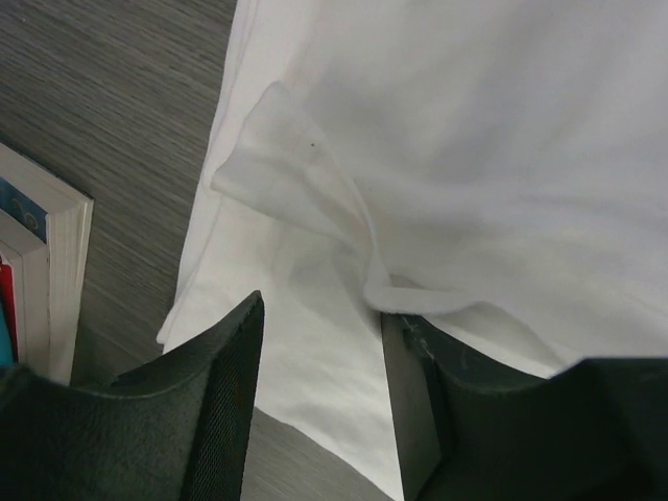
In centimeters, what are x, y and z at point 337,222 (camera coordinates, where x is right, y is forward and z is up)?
(0.1, 14.8, 1.1)

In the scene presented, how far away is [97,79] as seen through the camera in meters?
0.165

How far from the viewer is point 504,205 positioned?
0.129 metres

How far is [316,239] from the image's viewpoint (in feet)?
0.505

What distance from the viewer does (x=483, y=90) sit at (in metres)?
0.120

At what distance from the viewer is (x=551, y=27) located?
10.9cm

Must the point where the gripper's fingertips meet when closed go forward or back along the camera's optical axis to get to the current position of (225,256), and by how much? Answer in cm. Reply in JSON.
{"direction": "forward", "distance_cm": 2.3}

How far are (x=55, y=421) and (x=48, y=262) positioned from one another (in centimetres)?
18.0

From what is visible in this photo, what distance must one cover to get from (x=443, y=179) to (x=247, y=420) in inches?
3.73

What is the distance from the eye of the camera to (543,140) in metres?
0.120

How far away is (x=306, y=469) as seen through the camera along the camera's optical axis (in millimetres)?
213

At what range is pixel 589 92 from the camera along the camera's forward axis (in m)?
0.111

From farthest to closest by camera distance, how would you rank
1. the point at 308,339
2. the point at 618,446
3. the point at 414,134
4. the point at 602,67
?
1. the point at 308,339
2. the point at 414,134
3. the point at 602,67
4. the point at 618,446

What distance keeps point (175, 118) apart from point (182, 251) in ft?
0.190

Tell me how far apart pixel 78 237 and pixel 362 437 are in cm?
16.4

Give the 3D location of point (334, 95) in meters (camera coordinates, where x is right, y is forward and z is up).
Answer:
(0.000, 0.135, 0.052)

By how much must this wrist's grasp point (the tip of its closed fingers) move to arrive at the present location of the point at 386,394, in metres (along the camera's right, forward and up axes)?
(0.025, 0.022, -0.041)

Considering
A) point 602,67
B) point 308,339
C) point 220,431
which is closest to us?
point 220,431

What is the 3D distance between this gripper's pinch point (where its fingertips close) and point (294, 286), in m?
0.020

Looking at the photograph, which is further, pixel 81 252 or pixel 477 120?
pixel 81 252

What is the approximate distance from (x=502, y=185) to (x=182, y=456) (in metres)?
0.113

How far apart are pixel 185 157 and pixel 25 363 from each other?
0.471 feet

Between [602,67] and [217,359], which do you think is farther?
[602,67]

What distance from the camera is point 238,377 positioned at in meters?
0.103

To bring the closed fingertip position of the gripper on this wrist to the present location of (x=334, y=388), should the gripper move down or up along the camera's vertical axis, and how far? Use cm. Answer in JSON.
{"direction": "down", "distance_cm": 4.1}

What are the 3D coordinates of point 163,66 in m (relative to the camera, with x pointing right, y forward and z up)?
(-0.065, 0.153, 0.070)

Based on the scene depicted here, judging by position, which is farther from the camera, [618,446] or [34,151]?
[34,151]
